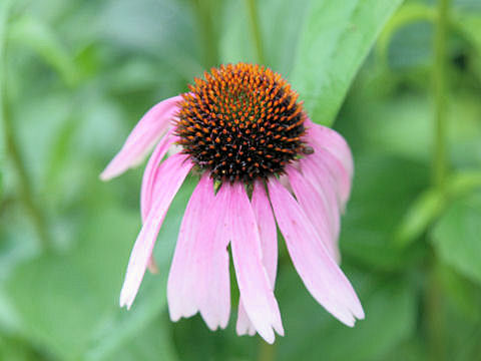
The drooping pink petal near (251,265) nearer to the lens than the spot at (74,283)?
Yes
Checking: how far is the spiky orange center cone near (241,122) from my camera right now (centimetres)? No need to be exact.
21
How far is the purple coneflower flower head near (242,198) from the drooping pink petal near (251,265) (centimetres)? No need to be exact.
2
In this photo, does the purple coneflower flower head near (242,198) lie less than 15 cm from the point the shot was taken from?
No
